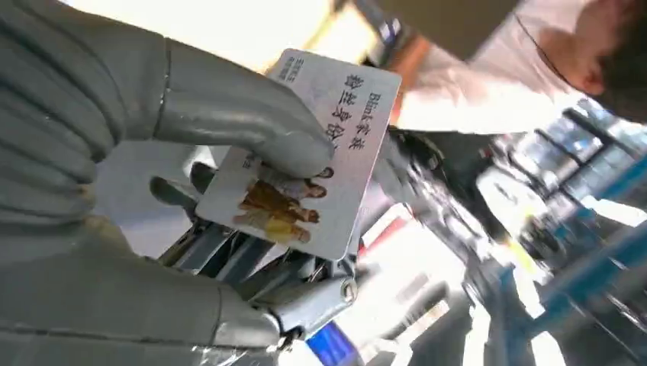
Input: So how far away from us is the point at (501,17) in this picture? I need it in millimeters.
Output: Its depth is about 292 mm.
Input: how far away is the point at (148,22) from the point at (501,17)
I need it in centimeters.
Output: Roughly 33.8 cm in a straight line.
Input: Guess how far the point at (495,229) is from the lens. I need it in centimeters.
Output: The depth is 194.6 cm.
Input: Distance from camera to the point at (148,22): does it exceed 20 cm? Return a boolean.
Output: true
